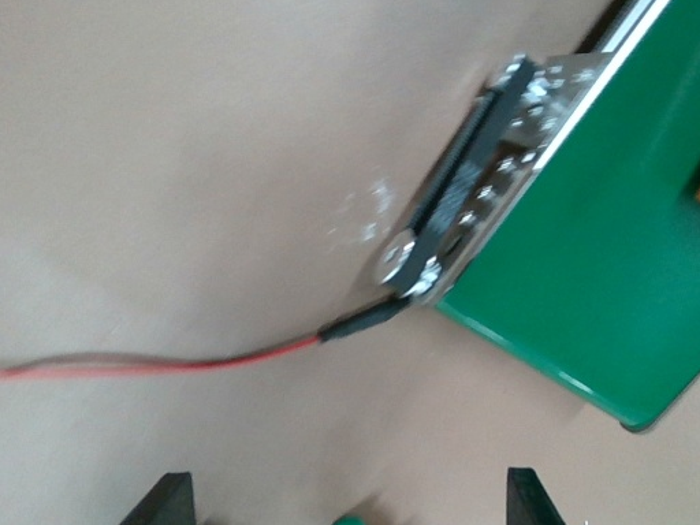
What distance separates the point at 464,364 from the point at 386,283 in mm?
122

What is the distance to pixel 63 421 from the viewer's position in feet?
1.057

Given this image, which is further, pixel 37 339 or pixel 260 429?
pixel 260 429

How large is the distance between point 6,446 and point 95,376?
0.072 meters

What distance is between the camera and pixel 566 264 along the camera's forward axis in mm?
244

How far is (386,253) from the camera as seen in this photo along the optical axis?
255 mm

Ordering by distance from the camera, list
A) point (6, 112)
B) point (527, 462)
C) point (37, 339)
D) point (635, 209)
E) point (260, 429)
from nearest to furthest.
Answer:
point (635, 209)
point (6, 112)
point (37, 339)
point (260, 429)
point (527, 462)

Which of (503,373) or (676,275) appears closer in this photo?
(676,275)

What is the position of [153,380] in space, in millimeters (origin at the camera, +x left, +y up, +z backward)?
(116, -70, -319)

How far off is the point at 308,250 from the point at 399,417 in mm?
129

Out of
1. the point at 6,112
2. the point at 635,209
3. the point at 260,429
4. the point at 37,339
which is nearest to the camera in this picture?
the point at 635,209

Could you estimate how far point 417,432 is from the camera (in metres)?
0.349

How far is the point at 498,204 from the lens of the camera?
0.771 ft

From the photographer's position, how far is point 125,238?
0.290m

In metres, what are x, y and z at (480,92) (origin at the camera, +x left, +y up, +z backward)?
(-0.070, 0.091, -0.281)

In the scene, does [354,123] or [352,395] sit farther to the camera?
[352,395]

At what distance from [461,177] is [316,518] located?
0.263 m

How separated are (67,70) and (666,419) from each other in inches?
16.99

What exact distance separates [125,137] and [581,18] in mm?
242

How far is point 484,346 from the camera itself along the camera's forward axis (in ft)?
1.090

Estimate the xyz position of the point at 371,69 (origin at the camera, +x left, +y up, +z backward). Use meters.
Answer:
(-0.011, 0.098, -0.273)

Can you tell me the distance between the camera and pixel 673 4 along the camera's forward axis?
0.209 m

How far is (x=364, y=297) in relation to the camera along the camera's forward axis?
313mm
